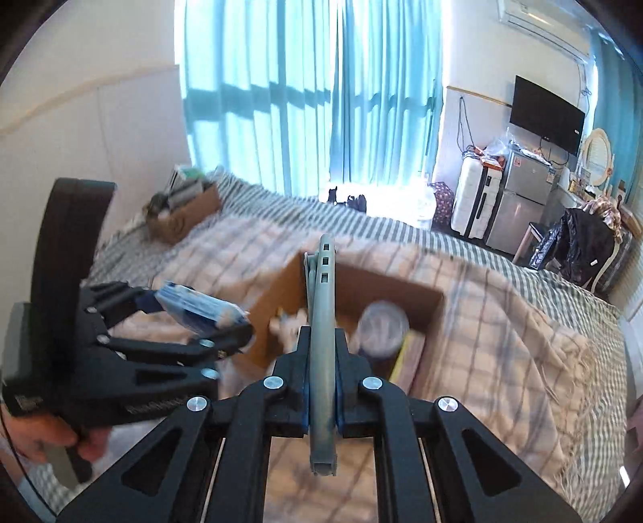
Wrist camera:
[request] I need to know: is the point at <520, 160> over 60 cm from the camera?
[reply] yes
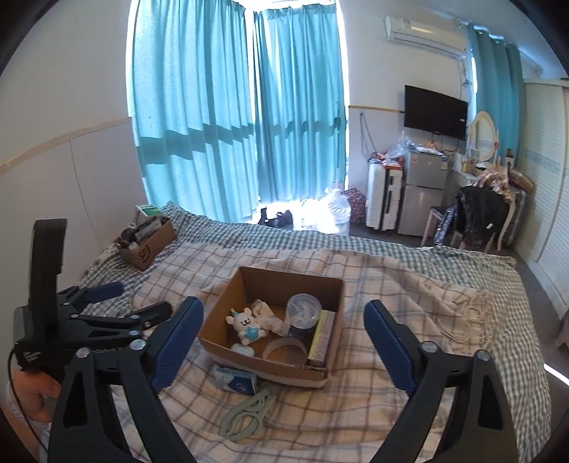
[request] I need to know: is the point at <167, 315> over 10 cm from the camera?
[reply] yes
